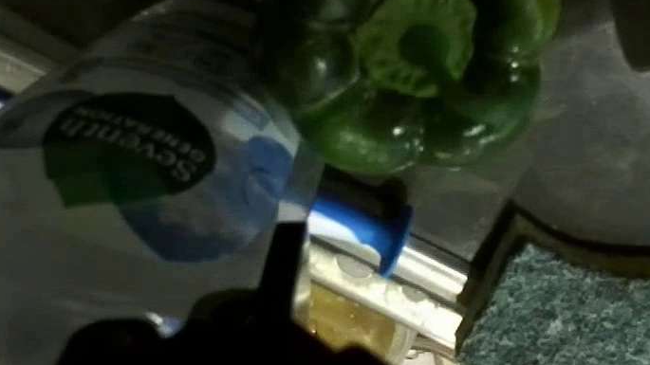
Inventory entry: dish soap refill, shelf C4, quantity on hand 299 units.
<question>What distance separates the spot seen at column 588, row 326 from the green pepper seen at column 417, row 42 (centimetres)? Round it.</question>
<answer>about 17 cm</answer>
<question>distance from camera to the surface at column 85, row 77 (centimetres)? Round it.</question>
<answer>about 19 cm</answer>
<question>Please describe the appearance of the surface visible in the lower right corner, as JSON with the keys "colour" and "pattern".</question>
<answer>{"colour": "grey-green", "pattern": "speckled"}</answer>
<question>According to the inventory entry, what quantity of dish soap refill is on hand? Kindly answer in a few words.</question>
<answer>299 units</answer>
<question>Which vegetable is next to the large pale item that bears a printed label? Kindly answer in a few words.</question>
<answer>A bell pepper</answer>
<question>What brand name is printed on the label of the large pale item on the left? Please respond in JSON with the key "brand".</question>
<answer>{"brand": "Seventh Generation"}</answer>
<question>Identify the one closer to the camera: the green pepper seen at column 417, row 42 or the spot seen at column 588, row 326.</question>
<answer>the green pepper</answer>
